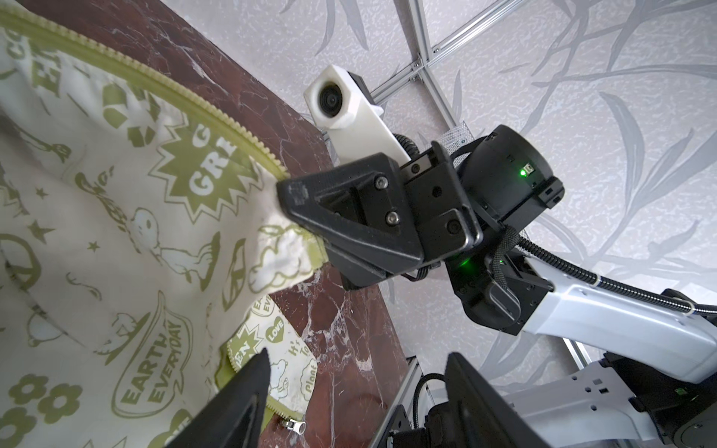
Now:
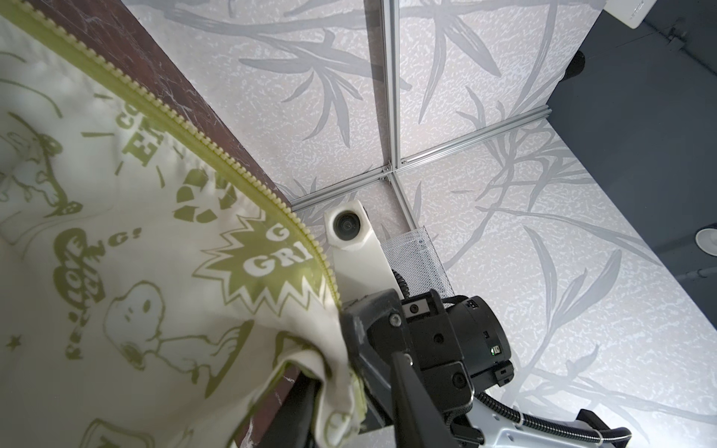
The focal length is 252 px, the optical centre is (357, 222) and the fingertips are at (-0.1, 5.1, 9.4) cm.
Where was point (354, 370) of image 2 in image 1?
[306, 227]
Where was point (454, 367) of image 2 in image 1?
[448, 215]
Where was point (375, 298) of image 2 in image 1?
[347, 164]
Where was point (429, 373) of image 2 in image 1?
[423, 226]
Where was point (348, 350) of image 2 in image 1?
[284, 212]
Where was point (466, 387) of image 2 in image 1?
[460, 231]
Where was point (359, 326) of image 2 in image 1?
[298, 189]
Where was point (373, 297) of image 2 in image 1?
[345, 164]
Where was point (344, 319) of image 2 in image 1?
[279, 186]
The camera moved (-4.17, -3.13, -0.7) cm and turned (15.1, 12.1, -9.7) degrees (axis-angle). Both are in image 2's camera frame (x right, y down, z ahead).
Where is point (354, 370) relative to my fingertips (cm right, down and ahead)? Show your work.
Match in image 1: (306, 227)
Lens distortion: small
Without the rotation = (306, 227) rotated by (-15.1, -12.1, 9.7) degrees = (238, 283)
Disparity in x = 238 - 354 = -116 px
Pixels from centre = 238 - 357 = -119 px
Depth = (focal length · move right - pixels from centre · move ahead) / disparity = (252 · (-4.17) - (-119) · (-0.7)) / (-116) = (-1050.84 - 83.3) / (-116) = -1134.14 / (-116) = 9.8 cm
Right of the camera ≈ -0.1 cm
Down from the camera ≈ 5.3 cm
From the fingertips = (right, down, depth) - fingertips = (-0.1, 5.3, 9.8) - (-0.1, 5.1, 9.4) = (0.0, 0.2, 0.4) cm
Between the fingers? yes
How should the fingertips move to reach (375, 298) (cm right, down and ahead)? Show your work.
Match in image 1: (347, 164)
Lens distortion: small
Without the rotation = (347, 164) rotated by (-15.1, -12.1, 9.7) degrees = (298, 225)
Disparity in x = 298 - 375 = -77 px
Pixels from centre = 298 - 357 = -59 px
Depth = (focal length · move right - pixels from centre · move ahead) / disparity = (252 · (-4.17) - (-59) · (-0.7)) / (-77) = (-1050.84 - 41.3) / (-77) = -1092.14 / (-77) = 14.2 cm
Right of the camera ≈ 1.0 cm
Down from the camera ≈ 4.0 cm
From the fingertips = (right, down, depth) - fingertips = (1.0, 4.0, 14.2) - (-0.1, 5.1, 9.4) = (1.1, -1.1, 4.8) cm
Between the fingers? no
